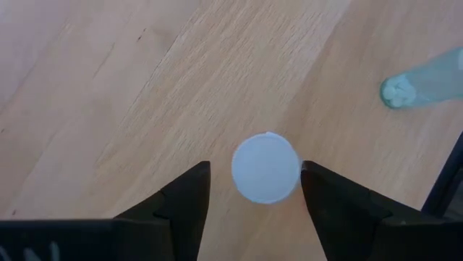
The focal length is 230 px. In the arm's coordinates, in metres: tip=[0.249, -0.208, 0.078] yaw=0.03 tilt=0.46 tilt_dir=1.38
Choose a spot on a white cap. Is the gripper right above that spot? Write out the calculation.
White cap: pixel (265, 163)
Spot straight below the gripper: (255, 173)
Error right in the picture ~ 0.000 m
Error up in the picture ~ 0.005 m
Picture right, in the arm's axes = (cos(yaw), sin(yaw)) = (cos(0.03), sin(0.03)) = (1.000, 0.030)
Picture up, in the arm's axes = (-sin(yaw), cos(yaw)) = (-0.030, 1.000)
Move = error right * picture right + error up * picture up = 0.000 * (1.000, 0.030) + 0.005 * (-0.030, 1.000) = (0.000, 0.005) m
Target = tip + move = (0.249, -0.208) + (0.000, 0.005) = (0.249, -0.203) m
Length of the move = sqrt(0.000**2 + 0.005**2) = 0.005 m
Lined up (within 0.02 m)? 0.005 < 0.02, so yes
